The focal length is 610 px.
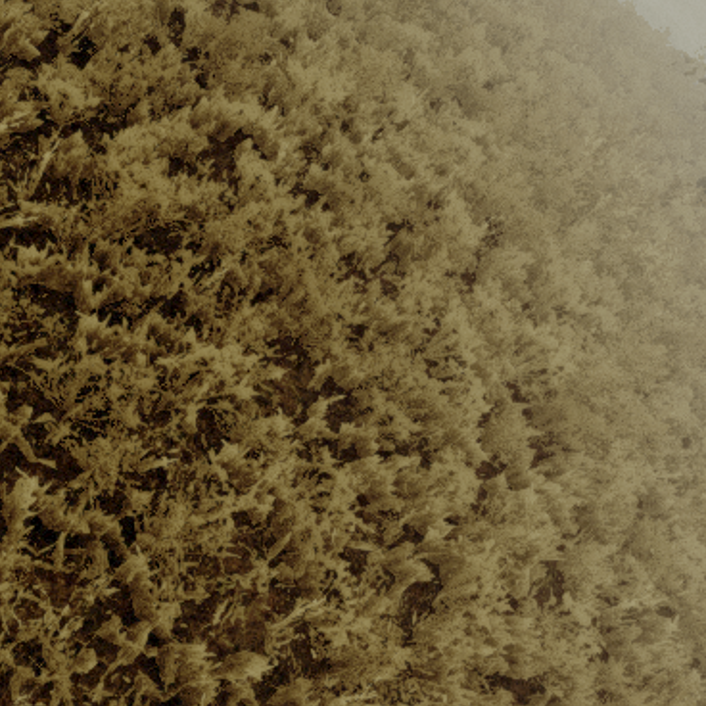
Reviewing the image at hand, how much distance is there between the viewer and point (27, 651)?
322 cm

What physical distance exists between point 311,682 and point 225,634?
56 centimetres

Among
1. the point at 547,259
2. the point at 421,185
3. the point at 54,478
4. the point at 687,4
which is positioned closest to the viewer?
the point at 54,478

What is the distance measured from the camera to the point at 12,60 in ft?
13.9

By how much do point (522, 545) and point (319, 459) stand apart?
1.64 m

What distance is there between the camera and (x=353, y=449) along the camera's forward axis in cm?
483

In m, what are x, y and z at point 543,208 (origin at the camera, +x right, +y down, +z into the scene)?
(2.51, -1.94, 7.92)

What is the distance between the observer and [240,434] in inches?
163

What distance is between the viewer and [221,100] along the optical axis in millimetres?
4872

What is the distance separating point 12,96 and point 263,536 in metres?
3.39

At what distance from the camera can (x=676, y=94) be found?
44.5 feet

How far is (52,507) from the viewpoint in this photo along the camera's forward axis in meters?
3.27

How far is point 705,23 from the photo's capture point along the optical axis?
84.5 feet

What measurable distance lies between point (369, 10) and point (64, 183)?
5.24m

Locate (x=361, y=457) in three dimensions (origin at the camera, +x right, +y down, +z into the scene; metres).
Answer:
(0.06, 0.75, 4.84)

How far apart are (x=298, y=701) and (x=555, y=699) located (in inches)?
89.1

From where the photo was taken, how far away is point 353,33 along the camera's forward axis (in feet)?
22.5

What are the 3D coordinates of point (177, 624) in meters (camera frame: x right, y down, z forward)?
(-0.98, 1.46, 3.67)

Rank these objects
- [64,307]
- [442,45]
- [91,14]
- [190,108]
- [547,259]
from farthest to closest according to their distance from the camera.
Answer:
[442,45] > [547,259] > [190,108] > [91,14] > [64,307]

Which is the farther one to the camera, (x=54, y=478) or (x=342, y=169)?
(x=342, y=169)

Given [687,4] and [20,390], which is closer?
[20,390]

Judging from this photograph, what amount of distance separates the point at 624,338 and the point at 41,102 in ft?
20.0

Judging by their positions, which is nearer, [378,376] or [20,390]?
[20,390]
